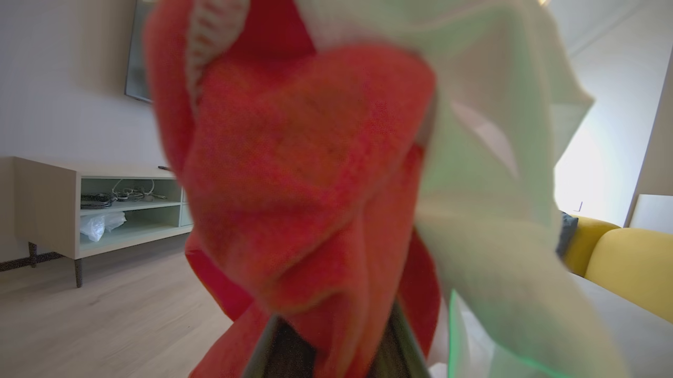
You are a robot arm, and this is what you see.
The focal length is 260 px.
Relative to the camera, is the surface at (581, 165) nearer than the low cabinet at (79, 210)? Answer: no
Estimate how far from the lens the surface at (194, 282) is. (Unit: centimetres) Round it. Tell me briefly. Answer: The distance from the camera to the surface at (194, 282) is 126 cm.
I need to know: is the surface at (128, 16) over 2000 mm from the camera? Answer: no
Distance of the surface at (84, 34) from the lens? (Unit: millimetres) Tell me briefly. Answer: The surface at (84, 34) appears at a camera distance of 1121 mm.
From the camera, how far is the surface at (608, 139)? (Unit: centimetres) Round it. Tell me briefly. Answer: Seen from the camera, the surface at (608, 139) lies at a depth of 170 cm.
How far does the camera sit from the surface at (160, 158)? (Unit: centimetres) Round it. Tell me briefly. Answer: The surface at (160, 158) sits 157 cm from the camera.
